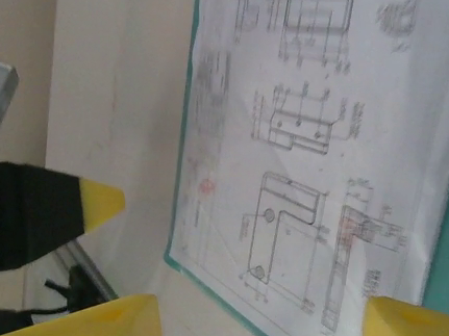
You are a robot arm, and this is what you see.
fingertips to the drawing sheet at 343,33, full move in tool frame pls
Measure in centimetres. Answer in a sentence. The drawing sheet at 343,33 is 4.3 centimeters right, 3.9 centimeters up and 15.5 centimeters forward.
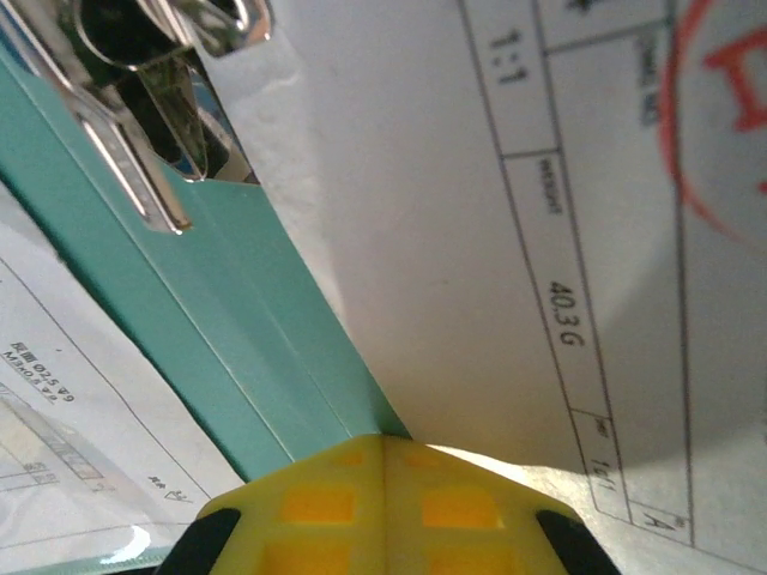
fingertips to the metal clip at 121,60, full move in tool frame pls
Measure in centimetres. Answer in a sentence. The metal clip at 121,60 is 2.9 centimeters left, 7.2 centimeters up and 1.3 centimeters back.
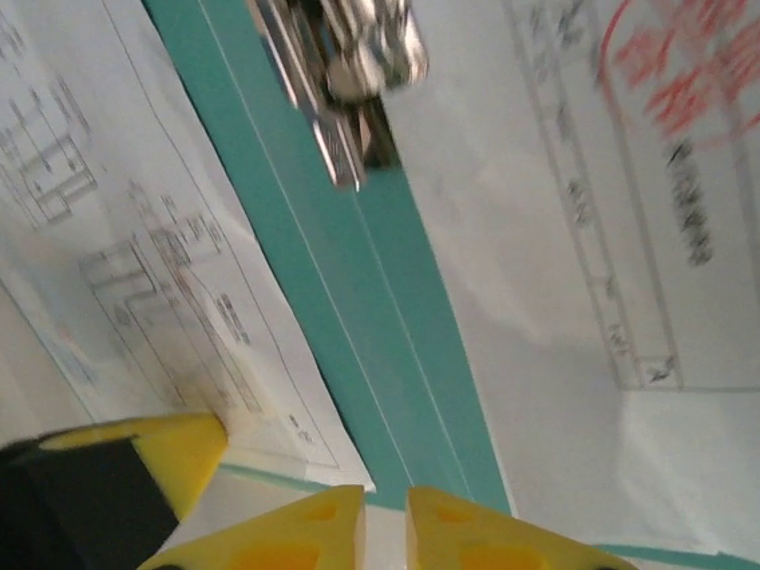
fingertips to the round red stamp at 700,70, full move in tool frame pls
Measure in centimetres. Answer in a sentence. The round red stamp at 700,70 is 4.5 centimeters right, 7.1 centimeters up and 1.6 centimeters forward.
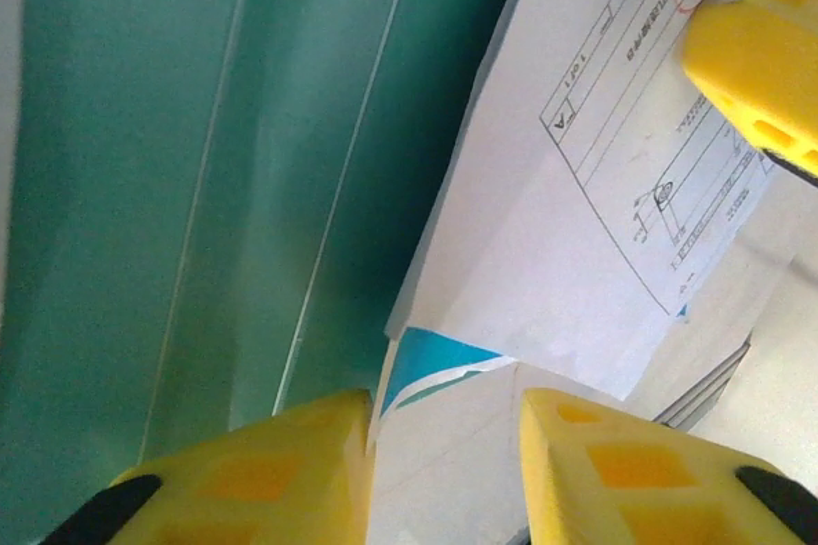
fingertips to the drawing sheet at 597,192, full move in tool frame pls
Measure in centimetres. Answer in a sentence. The drawing sheet at 597,192 is 3.7 centimeters right, 1.9 centimeters up and 5.3 centimeters forward.
